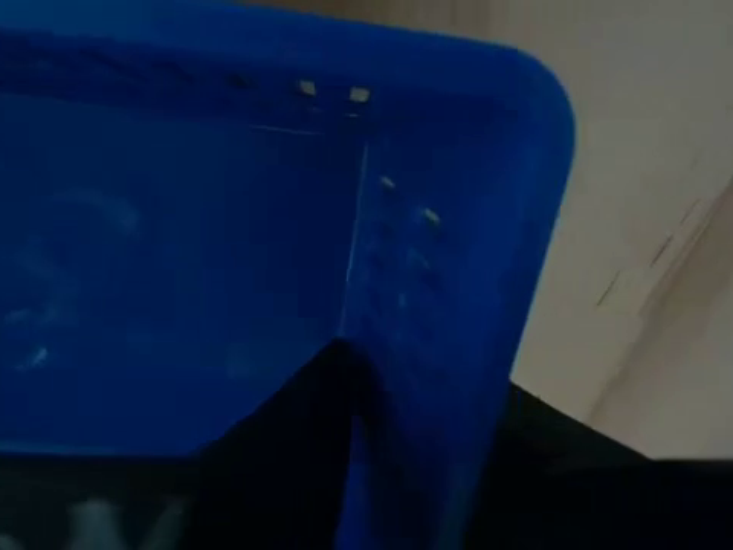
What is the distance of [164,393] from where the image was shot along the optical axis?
147 mm

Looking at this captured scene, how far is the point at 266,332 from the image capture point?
14.3cm

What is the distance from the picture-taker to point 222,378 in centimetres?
14.7

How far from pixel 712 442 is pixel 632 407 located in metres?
0.041

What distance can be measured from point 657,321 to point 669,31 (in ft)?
0.306

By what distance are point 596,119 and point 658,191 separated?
0.033 meters

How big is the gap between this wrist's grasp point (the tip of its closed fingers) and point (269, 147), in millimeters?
63

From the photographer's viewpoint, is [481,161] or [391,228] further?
[391,228]

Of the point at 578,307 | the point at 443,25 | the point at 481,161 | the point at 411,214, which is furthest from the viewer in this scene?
the point at 578,307

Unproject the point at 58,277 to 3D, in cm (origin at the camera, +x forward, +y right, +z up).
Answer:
(13.3, -8.5, -0.1)

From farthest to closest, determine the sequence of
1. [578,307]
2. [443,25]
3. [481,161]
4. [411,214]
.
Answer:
[578,307]
[443,25]
[411,214]
[481,161]

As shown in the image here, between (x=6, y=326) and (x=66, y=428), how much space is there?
1.43 inches

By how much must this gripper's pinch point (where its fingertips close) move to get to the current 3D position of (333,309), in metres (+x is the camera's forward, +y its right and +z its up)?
(0.031, -0.016, 0.010)

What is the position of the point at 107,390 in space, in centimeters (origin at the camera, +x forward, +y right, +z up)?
(14.5, -7.8, -3.5)

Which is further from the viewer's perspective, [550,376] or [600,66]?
[550,376]

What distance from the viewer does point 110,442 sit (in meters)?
0.151

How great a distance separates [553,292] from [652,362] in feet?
0.167

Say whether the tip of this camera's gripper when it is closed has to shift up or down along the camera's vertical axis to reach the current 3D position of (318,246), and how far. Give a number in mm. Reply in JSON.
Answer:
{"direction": "up", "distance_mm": 28}

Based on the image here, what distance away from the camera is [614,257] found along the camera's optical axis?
0.166 m

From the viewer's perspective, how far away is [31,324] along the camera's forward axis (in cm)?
13.7

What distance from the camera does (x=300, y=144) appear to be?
0.126 metres

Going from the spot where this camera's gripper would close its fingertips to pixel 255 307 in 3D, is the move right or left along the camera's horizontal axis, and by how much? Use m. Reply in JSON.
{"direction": "left", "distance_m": 0.038}

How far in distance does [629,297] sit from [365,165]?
10.7cm

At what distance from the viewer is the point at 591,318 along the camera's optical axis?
173 millimetres

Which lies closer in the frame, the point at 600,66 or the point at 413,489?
the point at 413,489

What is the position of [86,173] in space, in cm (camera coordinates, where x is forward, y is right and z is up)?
(12.4, -7.2, 2.6)

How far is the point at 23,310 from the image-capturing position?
135mm
